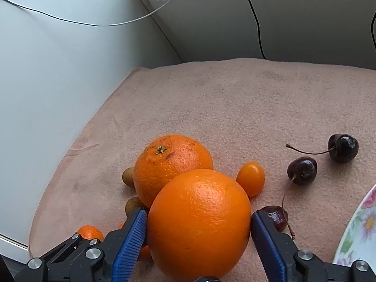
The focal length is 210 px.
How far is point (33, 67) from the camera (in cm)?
27.6
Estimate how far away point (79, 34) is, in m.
0.33
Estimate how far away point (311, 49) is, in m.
0.32
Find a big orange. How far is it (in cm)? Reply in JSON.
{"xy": [199, 222], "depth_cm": 9.9}
